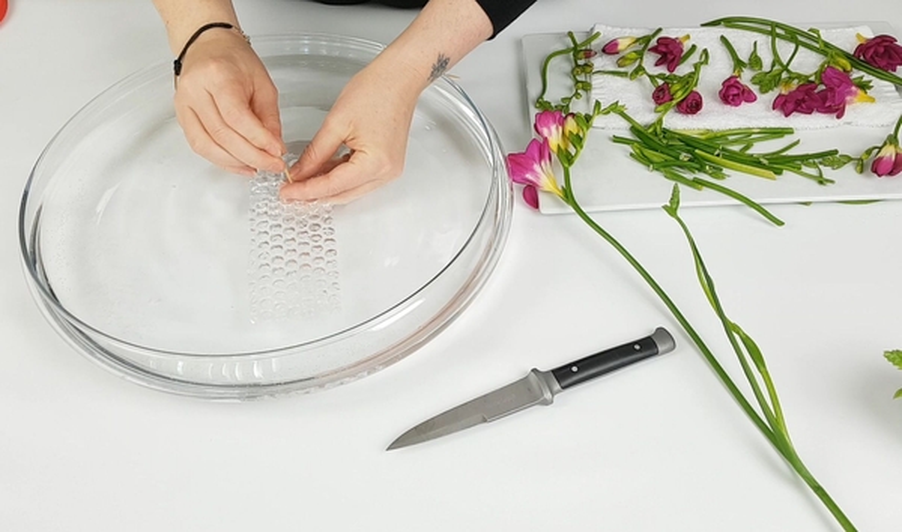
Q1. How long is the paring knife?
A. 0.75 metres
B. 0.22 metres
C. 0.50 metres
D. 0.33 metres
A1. B

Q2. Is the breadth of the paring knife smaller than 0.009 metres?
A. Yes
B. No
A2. B

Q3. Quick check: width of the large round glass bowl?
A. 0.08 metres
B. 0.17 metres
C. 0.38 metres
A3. C

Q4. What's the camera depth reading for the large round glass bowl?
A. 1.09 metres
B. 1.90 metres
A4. A

